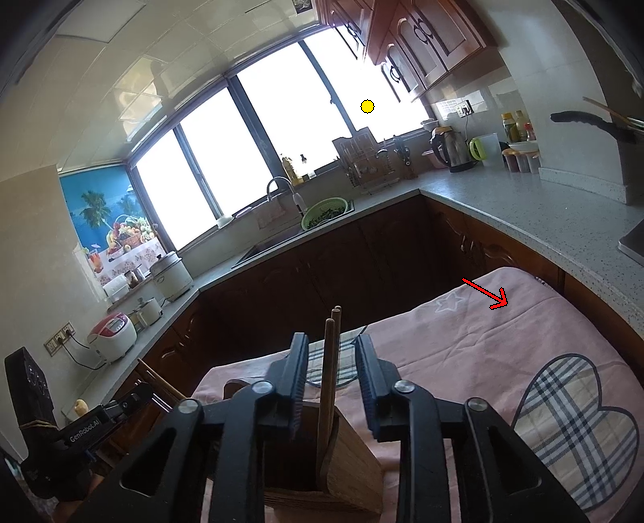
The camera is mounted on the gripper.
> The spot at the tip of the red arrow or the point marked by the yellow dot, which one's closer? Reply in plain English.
The spot at the tip of the red arrow, it seems.
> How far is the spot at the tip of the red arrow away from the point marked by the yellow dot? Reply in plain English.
approx 183.7 centimeters
